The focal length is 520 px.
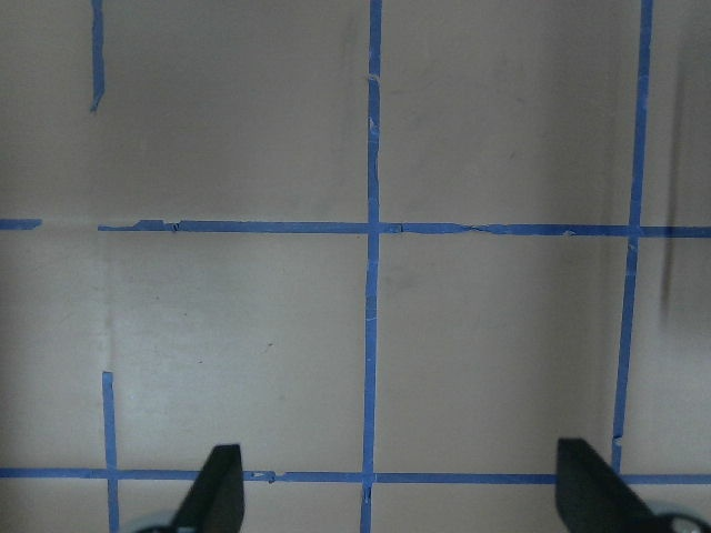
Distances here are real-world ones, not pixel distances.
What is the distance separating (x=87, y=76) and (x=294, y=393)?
0.339 metres

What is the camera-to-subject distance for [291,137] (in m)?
0.457

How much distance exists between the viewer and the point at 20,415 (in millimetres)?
487

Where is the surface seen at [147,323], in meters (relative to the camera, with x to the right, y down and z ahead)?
(-0.194, 0.051, 0.477)

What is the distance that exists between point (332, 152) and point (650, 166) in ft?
0.933

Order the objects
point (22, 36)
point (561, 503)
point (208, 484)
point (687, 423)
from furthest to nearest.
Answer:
point (687, 423) > point (22, 36) > point (561, 503) > point (208, 484)

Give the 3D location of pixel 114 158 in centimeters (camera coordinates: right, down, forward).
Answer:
(-21.6, -9.8, 45.9)

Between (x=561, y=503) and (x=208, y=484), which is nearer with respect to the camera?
(x=208, y=484)

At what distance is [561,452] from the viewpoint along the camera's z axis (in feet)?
0.464

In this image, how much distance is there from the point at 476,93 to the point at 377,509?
0.399 meters

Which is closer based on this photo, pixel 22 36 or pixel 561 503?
pixel 561 503

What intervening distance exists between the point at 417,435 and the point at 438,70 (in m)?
0.335

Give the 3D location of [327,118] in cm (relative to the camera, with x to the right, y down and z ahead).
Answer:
(-2.6, -13.3, 45.5)

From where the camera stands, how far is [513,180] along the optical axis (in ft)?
1.516

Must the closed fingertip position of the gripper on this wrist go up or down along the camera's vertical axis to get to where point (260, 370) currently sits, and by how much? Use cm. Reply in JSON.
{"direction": "down", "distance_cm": 3.8}

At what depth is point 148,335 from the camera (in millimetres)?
478

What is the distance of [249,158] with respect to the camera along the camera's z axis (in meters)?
0.459

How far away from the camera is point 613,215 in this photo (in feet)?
1.528

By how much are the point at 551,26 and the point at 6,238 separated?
1.711 ft

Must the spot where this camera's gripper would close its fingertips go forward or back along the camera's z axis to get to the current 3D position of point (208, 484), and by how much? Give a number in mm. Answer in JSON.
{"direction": "back", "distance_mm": 38}

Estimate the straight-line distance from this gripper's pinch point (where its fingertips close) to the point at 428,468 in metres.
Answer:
0.364

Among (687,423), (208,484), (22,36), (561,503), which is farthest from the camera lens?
(687,423)

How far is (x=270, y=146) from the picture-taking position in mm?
458

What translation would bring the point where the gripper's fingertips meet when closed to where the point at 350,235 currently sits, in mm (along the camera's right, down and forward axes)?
(-18, -87, 307)

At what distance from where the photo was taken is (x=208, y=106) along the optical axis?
454 mm

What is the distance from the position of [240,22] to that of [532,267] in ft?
1.106
